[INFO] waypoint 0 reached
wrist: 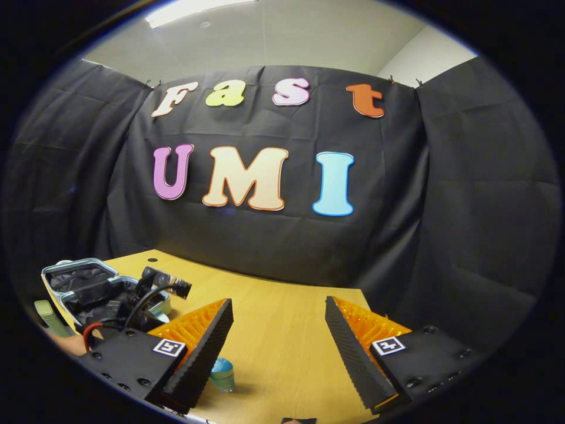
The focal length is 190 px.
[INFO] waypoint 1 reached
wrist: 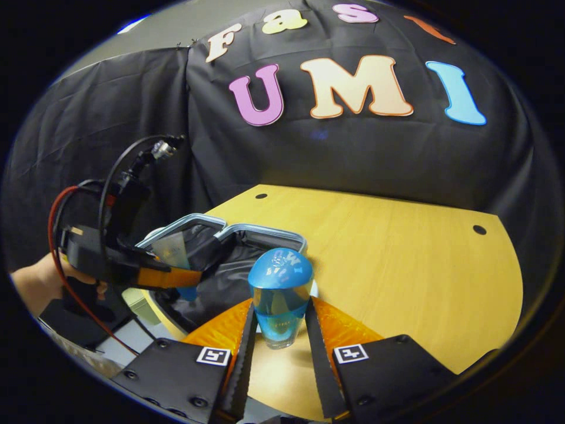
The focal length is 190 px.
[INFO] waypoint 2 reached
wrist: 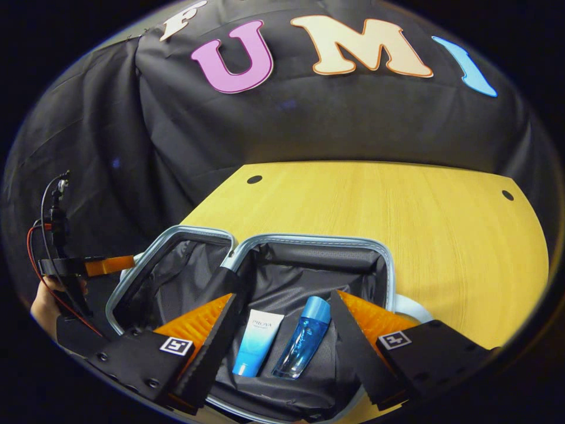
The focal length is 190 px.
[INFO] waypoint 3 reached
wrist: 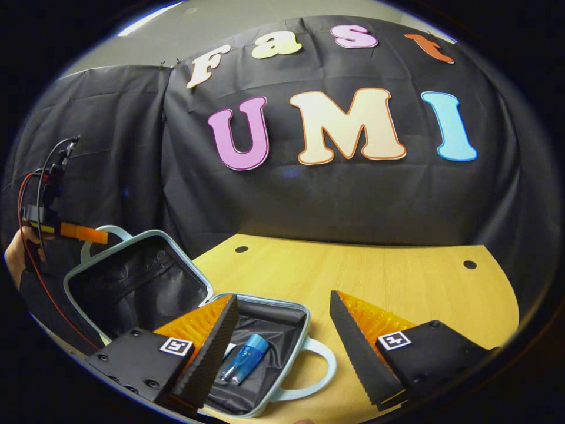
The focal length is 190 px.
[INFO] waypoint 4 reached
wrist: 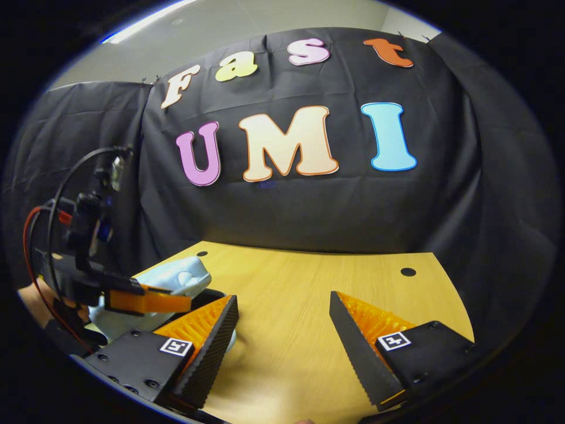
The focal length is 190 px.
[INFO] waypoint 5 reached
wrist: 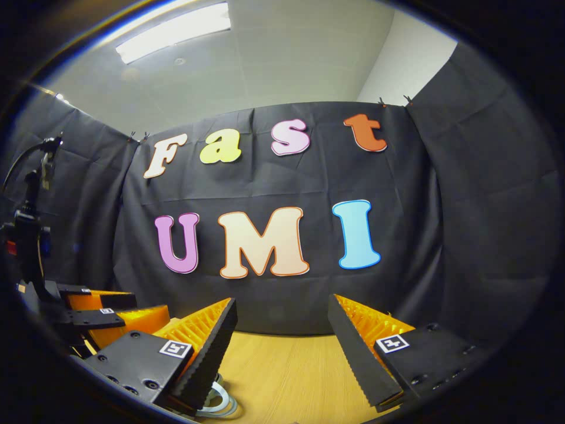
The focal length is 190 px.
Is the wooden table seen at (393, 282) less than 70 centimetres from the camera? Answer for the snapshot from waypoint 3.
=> yes
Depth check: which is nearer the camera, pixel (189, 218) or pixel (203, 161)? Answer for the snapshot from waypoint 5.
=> pixel (189, 218)
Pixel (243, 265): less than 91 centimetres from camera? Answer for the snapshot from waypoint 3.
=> yes
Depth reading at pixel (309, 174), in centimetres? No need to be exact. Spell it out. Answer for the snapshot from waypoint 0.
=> eighty centimetres
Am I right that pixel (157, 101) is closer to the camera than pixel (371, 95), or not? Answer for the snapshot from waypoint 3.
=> no
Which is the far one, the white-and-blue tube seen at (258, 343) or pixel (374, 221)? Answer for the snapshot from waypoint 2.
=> pixel (374, 221)
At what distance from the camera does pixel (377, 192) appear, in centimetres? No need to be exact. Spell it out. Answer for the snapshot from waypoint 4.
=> sixty-four centimetres
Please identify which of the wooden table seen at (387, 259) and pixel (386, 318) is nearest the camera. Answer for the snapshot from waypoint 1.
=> pixel (386, 318)
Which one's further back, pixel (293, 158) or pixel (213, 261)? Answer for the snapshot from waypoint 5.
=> pixel (293, 158)
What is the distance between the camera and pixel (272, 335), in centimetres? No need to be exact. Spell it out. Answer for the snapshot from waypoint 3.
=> thirty-one centimetres
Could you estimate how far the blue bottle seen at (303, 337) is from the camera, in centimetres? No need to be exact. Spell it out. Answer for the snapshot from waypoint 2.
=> twenty centimetres
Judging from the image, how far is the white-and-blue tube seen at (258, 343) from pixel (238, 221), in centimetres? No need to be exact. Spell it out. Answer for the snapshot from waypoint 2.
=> thirty-two centimetres
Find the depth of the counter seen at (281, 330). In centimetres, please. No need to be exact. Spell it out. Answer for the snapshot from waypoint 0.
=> forty-four centimetres
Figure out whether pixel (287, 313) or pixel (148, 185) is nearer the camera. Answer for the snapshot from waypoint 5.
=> pixel (287, 313)
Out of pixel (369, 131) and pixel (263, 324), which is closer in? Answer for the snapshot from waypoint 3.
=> pixel (263, 324)
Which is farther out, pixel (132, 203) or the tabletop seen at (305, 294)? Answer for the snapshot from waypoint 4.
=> pixel (132, 203)
